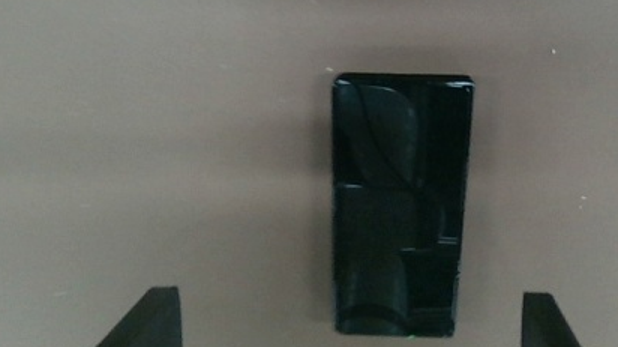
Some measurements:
fingertips—the phone distance?

~14.4 centimeters

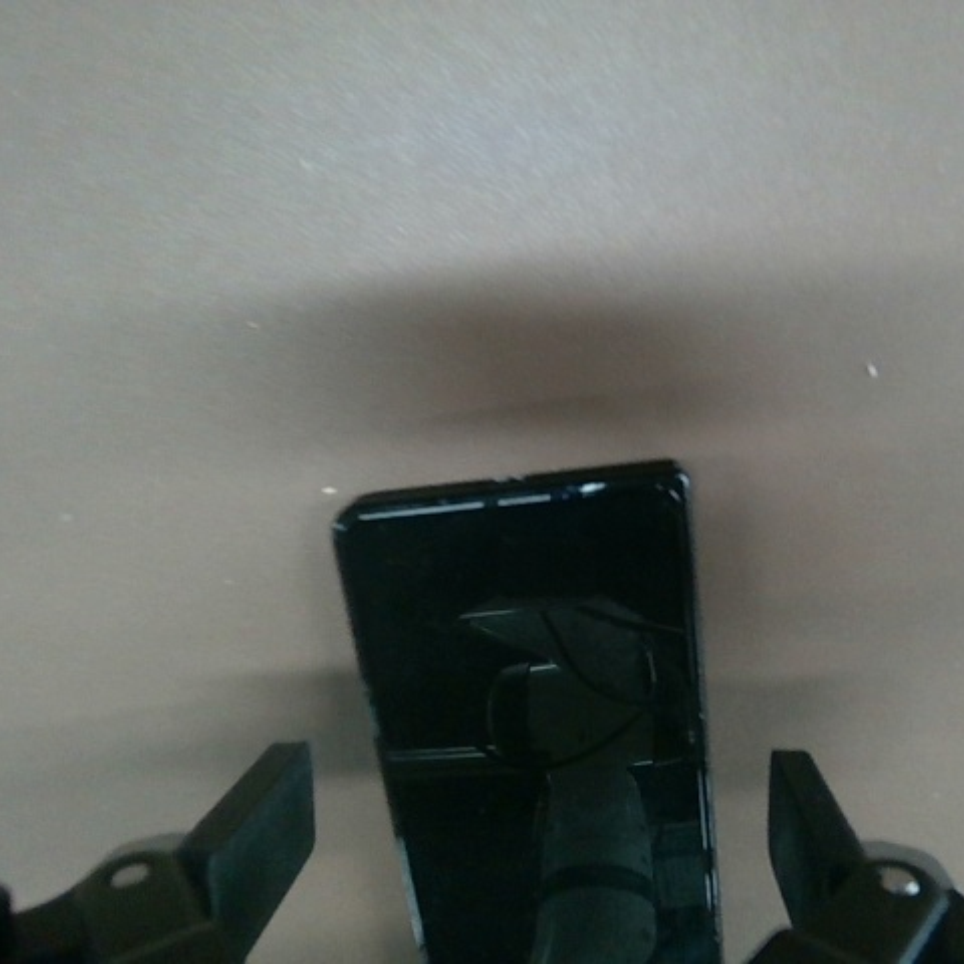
fingertips—the phone seen at column 523, row 645 distance?

~2.8 centimeters

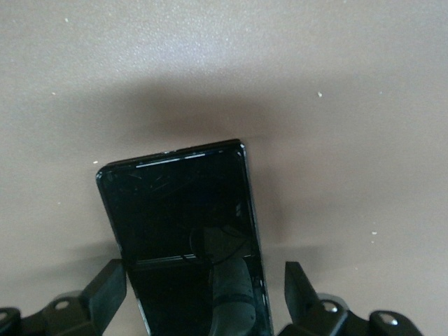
fingertips—the slim black glossy phone seen at column 186, row 231 distance?

~4.2 centimeters

